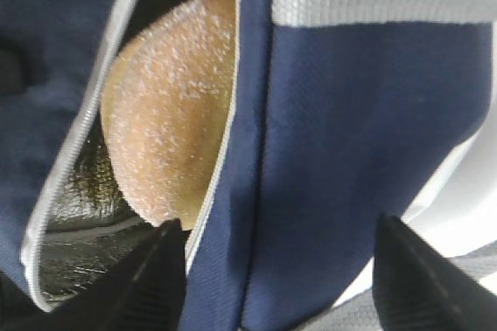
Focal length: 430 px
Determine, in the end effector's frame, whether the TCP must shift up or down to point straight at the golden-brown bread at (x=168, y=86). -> Up.
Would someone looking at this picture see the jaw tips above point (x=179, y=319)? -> Yes.
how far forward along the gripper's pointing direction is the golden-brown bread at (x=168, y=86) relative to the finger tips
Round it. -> About 5 cm.
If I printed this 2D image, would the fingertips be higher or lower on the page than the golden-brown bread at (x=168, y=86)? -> Lower.
